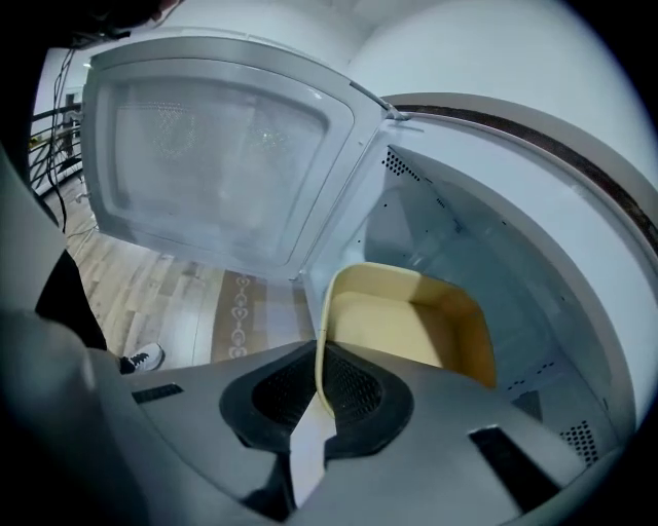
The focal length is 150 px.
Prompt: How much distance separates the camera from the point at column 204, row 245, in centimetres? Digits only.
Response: 17.4

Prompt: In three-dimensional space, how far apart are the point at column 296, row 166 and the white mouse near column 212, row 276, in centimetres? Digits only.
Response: can't see any white mouse

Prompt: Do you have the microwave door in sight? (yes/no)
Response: yes

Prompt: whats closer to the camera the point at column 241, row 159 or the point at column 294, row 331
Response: point at column 241, row 159

